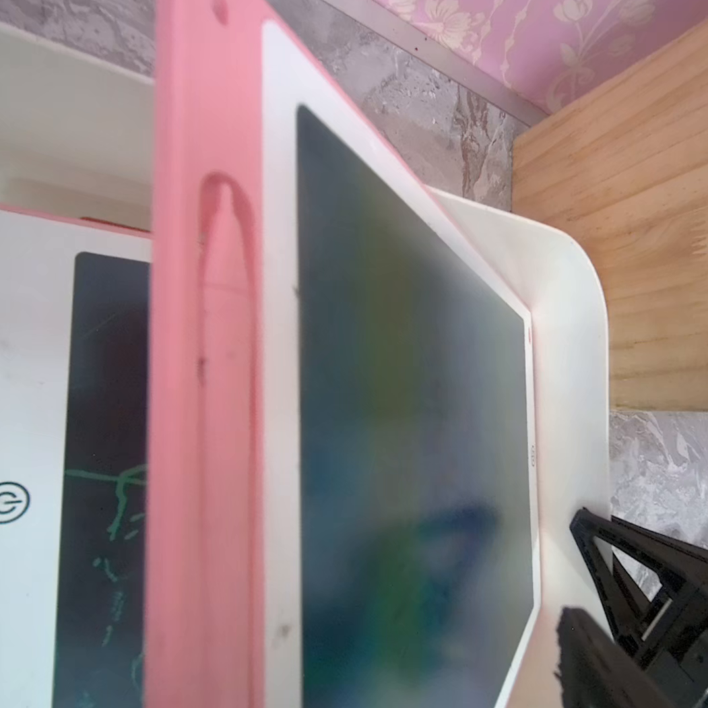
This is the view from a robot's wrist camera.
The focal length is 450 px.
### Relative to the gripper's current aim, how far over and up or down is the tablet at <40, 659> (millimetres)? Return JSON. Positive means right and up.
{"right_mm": -136, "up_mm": -72}

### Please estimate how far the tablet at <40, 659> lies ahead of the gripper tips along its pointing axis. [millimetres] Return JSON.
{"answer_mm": 41}

